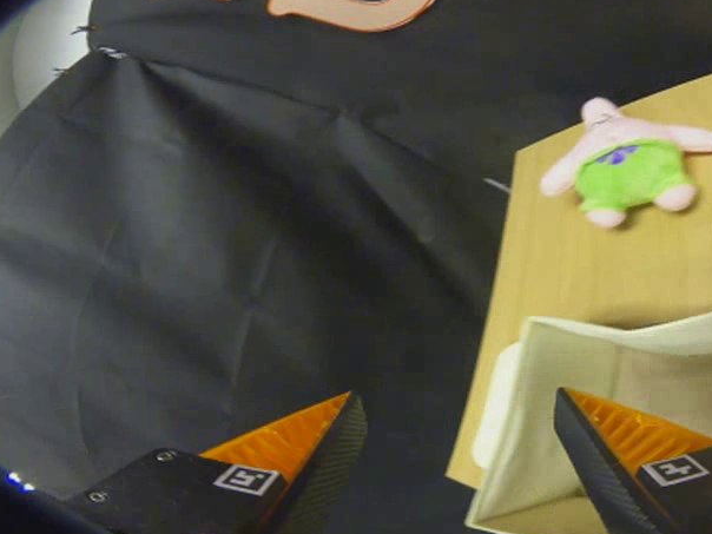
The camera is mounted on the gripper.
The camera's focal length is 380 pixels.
Question: Work out how far the surface at x=114, y=136 is from the camera's viewpoint. Measure in centimetres. Number only.
Answer: 53.0

Question: Tell me the distance from the viewpoint to the surface at x=209, y=521. Measure in centimetres. Number only.
Answer: 6.2

Question: Under 4 cm from the camera, the surface at x=217, y=514?
Answer: no

Question: How far apart, point to point, are the surface at x=209, y=521 and the surface at x=233, y=513 (centimetres)? Number only.
Answer: 0.6

Question: Which one is deeper in the image, the surface at x=233, y=513 or the surface at x=602, y=428?
Answer: surface at x=602, y=428

Question: Quick one: depth of the surface at x=647, y=448 (centimetres)? Number only.
Answer: 7.1

